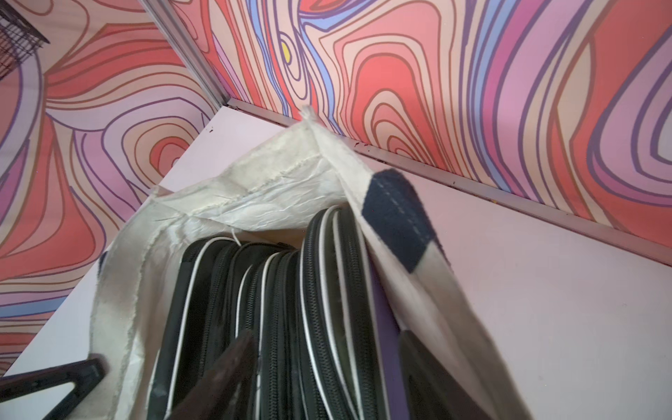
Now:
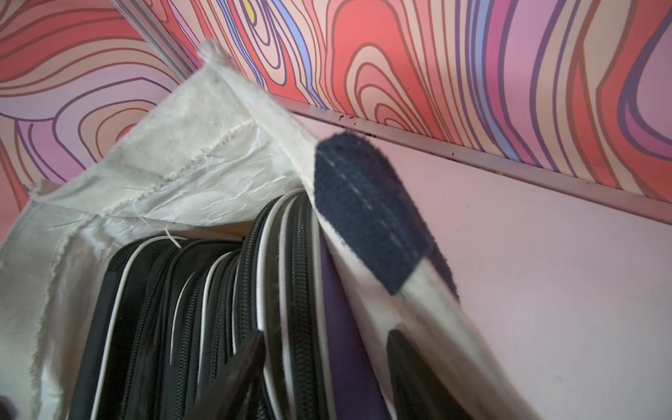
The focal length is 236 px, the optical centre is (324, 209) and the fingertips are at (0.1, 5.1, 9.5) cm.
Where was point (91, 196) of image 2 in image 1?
[191, 200]
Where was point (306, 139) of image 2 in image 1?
[365, 170]
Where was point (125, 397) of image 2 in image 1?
[202, 357]
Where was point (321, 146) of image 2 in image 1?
[376, 175]
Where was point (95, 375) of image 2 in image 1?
[175, 341]
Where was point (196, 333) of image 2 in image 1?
[257, 312]
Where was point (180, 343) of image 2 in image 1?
[244, 319]
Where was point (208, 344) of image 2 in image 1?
[268, 320]
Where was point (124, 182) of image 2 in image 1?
[220, 192]
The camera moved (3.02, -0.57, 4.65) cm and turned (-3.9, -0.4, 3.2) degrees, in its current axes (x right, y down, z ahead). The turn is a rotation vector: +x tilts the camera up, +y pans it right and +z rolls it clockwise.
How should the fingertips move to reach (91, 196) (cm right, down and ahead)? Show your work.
Match in image 1: (191, 200)
Lens distortion: small
With the camera's turn undone = (191, 200) rotated by (3.9, 0.4, -3.2) degrees = (192, 191)
Shift in x = 192 - 91 = 101 px
Pixels from centre = 192 - 324 = -132 px
Depth = (focal length * move right - pixels from centre * move ahead) / shift = (236 * 3.02 - (-132) * 4.65) / 101 = (712.72 - (-613.8)) / 101 = 1326.52 / 101 = 13.1 cm
Right of the camera = (x - centre x) * depth / focal length = (91 - 324) * 13.1 / 236 = -12.9 cm
Down from the camera = (y - centre y) * depth / focal length = (196 - 209) * 13.1 / 236 = -0.7 cm
Offset = (right, down, depth) - fingertips = (-12.9, -0.7, 13.1) - (0.1, 5.1, 9.5) = (-13.0, -5.8, 3.6) cm
Between the fingers? no
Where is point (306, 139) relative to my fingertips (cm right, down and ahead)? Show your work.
Match in image 1: (365, 170)
Lens distortion: small
With the camera's turn undone = (365, 170) rotated by (3.9, 0.4, -3.2) degrees = (365, 151)
Shift in x = 365 - 306 = 59 px
Pixels from centre = 365 - 324 = 41 px
Depth = (focal length * move right - pixels from centre * move ahead) / shift = (236 * 3.02 - 41 * 4.65) / 59 = (712.72 - 190.65) / 59 = 522.07 / 59 = 8.8 cm
Right of the camera = (x - centre x) * depth / focal length = (306 - 324) * 8.8 / 236 = -0.7 cm
Down from the camera = (y - centre y) * depth / focal length = (139 - 209) * 8.8 / 236 = -2.6 cm
Offset = (right, down, depth) - fingertips = (-0.7, -2.6, 8.8) - (0.1, 5.1, 9.5) = (-0.8, -7.7, -0.7) cm
Between the fingers? no
